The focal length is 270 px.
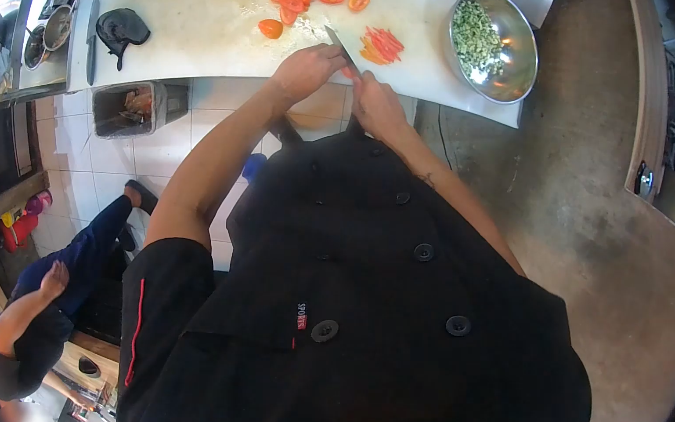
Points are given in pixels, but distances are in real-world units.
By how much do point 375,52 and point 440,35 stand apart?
0.562 ft

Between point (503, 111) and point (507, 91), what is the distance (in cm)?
5.3

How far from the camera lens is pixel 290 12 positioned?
41.5 cm

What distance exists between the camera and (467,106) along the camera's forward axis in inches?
21.93

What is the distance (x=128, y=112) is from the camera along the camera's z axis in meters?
0.941

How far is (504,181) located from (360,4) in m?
0.651

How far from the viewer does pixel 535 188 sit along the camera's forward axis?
0.605 metres

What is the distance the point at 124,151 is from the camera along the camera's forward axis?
1.210 m

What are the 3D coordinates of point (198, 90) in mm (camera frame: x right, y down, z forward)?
(-712, -635, 1174)

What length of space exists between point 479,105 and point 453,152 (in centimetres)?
47.5

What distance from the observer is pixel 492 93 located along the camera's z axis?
0.546 meters

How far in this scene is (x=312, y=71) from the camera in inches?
15.58

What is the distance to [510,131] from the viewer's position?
70.1cm

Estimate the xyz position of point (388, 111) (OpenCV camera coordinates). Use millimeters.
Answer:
(88, -166, 431)

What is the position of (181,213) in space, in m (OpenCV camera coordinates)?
(-0.177, 0.004, 0.272)

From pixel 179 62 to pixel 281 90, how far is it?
0.267m

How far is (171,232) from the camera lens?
26.2 cm
